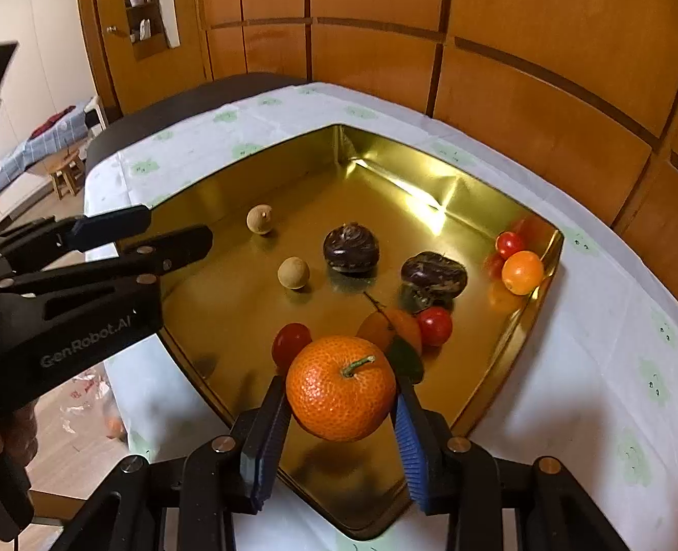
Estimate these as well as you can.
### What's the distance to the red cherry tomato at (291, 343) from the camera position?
That's 18.5 centimetres.

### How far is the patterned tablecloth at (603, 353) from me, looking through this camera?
It's 20.8 centimetres away.

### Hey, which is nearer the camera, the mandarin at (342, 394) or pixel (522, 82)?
The mandarin at (342, 394) sits closer.

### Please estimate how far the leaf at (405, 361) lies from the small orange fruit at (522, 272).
It comes to 13.3 centimetres.

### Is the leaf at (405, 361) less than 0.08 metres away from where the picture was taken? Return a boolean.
false

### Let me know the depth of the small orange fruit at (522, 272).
Estimated at 22.4 centimetres.

